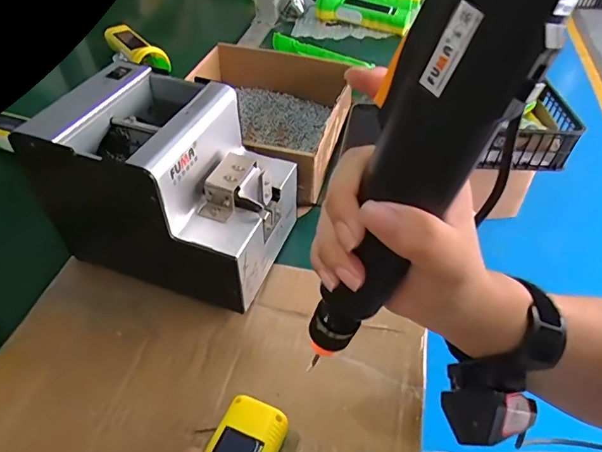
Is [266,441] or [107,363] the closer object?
[266,441]

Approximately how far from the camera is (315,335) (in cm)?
26.9

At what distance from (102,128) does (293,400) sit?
262 mm

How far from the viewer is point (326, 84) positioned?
1.965ft

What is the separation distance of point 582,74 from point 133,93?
2249 millimetres

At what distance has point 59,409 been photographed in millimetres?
340

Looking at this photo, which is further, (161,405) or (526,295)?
(161,405)

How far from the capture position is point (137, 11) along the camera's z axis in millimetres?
1045

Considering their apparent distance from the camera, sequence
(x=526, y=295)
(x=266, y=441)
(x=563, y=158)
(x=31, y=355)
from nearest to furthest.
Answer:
(x=526, y=295)
(x=266, y=441)
(x=31, y=355)
(x=563, y=158)

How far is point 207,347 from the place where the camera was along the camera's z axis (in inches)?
14.81

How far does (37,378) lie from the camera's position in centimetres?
35.7

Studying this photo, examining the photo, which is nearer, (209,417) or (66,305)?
(209,417)

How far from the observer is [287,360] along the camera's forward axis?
0.370 meters

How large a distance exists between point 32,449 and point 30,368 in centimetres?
6.5

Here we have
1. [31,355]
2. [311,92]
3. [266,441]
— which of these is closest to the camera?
[266,441]

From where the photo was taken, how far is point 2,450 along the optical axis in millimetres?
323

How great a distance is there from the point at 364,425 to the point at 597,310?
0.596 ft

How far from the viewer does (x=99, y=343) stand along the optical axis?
378mm

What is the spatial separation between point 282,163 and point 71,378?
245 millimetres

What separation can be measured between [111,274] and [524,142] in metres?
1.110

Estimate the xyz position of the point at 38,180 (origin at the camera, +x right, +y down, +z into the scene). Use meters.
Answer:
(-0.210, -0.036, 0.369)

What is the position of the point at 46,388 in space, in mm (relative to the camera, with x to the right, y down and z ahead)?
(-193, 123, 351)

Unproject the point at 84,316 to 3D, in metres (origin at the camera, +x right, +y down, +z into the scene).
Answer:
(-0.186, 0.077, 0.398)
